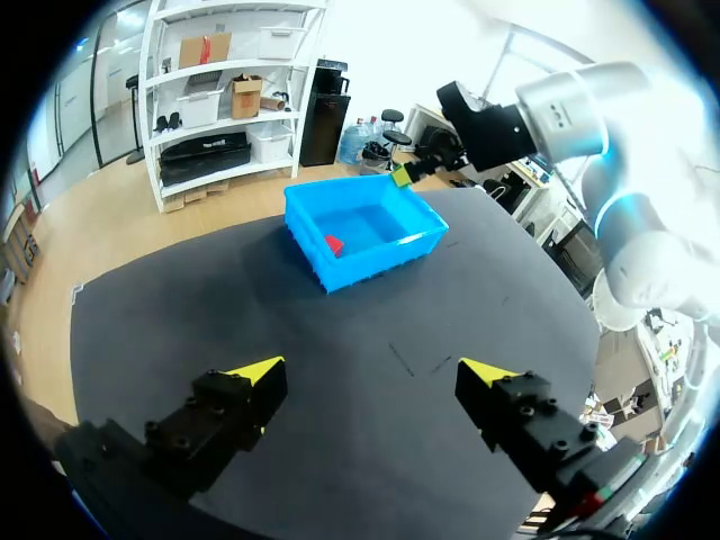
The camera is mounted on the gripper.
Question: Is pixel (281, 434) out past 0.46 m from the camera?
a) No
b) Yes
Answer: a)

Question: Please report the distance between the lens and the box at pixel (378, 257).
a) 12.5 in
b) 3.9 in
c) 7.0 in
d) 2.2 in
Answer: a)

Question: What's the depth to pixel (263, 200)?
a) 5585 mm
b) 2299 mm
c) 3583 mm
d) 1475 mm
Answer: d)

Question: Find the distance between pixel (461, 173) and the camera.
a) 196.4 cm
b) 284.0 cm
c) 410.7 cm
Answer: b)

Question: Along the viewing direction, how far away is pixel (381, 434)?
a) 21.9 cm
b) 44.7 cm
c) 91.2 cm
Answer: a)

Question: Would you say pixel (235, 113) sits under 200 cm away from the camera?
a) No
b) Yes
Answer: b)

